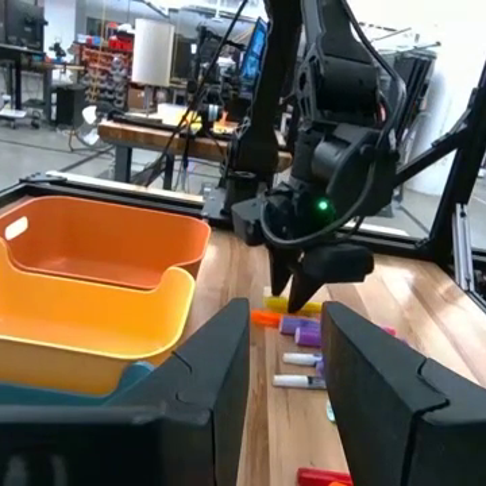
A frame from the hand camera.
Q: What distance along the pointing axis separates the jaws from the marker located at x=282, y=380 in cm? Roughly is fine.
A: 25 cm.
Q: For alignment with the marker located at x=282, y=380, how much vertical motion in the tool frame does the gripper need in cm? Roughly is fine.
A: Down 21 cm.
